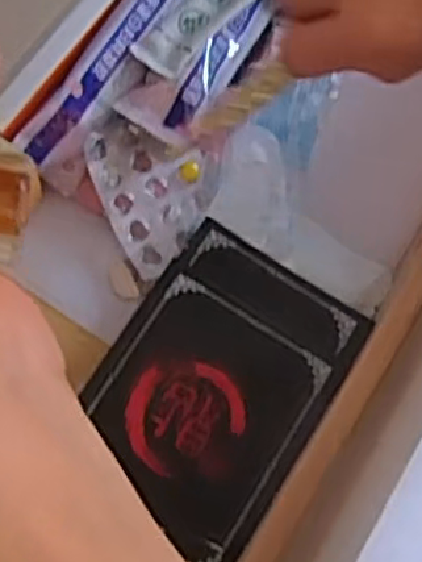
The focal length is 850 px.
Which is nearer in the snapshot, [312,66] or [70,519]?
[70,519]

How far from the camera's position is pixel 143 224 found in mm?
408

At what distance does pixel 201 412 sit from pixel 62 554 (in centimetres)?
21.3

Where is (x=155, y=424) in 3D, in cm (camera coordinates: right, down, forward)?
(-2.3, 5.9, 35.8)

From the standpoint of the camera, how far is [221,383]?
0.364m

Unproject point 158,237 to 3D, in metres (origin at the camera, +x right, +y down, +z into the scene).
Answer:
(-0.025, -0.021, 0.407)

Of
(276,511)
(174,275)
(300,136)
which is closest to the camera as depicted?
(276,511)

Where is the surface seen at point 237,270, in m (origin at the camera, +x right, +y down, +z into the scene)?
(0.012, -0.005, 0.385)

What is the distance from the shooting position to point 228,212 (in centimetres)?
39.5

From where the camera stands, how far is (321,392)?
0.366 meters

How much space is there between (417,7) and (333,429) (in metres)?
0.171

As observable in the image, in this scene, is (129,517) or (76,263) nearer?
(129,517)

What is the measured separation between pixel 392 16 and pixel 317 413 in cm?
17.1

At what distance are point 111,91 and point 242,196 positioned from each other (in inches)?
3.21

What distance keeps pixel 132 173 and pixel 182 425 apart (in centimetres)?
12.5

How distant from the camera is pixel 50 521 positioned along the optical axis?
0.150 meters

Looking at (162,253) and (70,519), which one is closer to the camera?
(70,519)

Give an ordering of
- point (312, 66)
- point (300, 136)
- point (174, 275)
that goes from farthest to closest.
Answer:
point (300, 136) → point (174, 275) → point (312, 66)

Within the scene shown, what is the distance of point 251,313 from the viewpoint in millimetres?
376

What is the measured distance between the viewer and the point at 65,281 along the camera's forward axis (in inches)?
16.18

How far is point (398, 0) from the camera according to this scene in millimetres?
262

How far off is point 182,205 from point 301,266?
0.066 meters

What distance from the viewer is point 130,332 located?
0.373m
